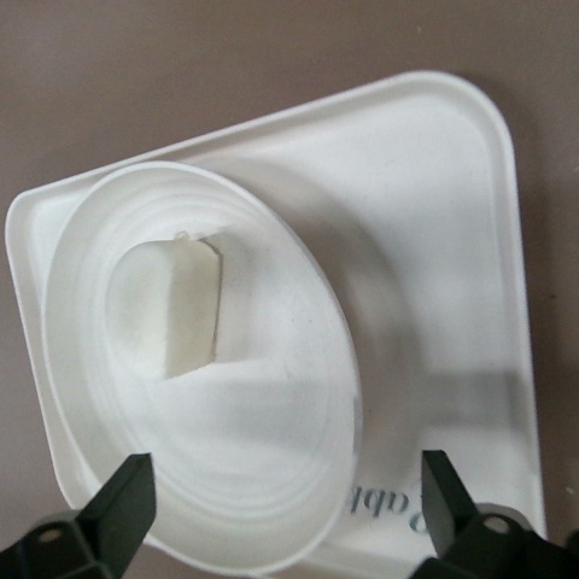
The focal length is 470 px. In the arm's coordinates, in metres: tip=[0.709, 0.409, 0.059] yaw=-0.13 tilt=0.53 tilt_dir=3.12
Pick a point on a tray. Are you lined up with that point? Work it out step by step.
Tray: pixel (390, 174)
Spot straight below the gripper: (353, 407)
Gap right in the picture ~ 0.016 m
Gap up in the picture ~ 0.100 m
Picture right, in the arm's axes = (cos(yaw), sin(yaw)) = (cos(-0.13), sin(-0.13)) = (0.992, -0.130)
Picture up, in the arm's axes = (-sin(yaw), cos(yaw)) = (0.130, 0.992)
Move = gap right * picture right + gap up * picture up = 0.016 * (0.992, -0.130) + 0.100 * (0.130, 0.992) = (0.029, 0.097) m
Target = tip + move = (0.709, 0.409) + (0.029, 0.097) = (0.738, 0.506) m
Length of the move = sqrt(0.029**2 + 0.097**2) = 0.101 m
Lined up (within 0.02 m)? 0.101 >= 0.02, so no
